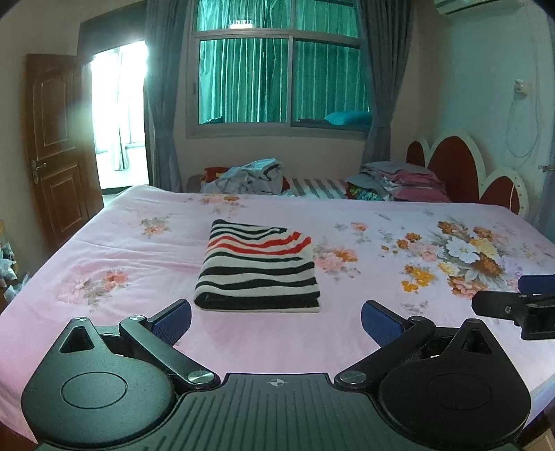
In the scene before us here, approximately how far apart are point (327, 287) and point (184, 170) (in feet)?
6.453

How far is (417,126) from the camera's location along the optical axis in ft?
6.665

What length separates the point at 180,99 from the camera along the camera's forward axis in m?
1.837

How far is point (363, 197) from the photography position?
165.2 centimetres

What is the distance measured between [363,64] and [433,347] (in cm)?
243.4

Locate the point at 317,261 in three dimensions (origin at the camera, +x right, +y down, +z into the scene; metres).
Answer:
(0.088, 0.046, 0.583)

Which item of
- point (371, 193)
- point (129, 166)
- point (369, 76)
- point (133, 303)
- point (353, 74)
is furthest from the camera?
point (129, 166)

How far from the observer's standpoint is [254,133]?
6.701ft

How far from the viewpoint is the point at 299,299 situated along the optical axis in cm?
43.0

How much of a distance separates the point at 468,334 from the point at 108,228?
0.778 meters

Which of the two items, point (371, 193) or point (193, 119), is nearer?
point (371, 193)

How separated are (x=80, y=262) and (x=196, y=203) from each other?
0.435 metres

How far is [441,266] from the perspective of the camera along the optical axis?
567 mm

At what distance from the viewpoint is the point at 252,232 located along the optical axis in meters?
0.607

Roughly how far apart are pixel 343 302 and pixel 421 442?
0.440m

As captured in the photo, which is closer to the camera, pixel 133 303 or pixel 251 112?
pixel 133 303

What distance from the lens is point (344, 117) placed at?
2.248 m

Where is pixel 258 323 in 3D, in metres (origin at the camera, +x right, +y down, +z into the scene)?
(-0.033, 0.132, 0.400)

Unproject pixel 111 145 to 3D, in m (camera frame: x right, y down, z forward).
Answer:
(-2.500, -1.424, 3.097)

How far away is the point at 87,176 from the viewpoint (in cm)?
198.7

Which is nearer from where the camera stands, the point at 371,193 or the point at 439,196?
the point at 439,196

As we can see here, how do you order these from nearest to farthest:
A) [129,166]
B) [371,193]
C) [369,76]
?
[371,193] < [369,76] < [129,166]

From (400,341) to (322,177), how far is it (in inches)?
89.35
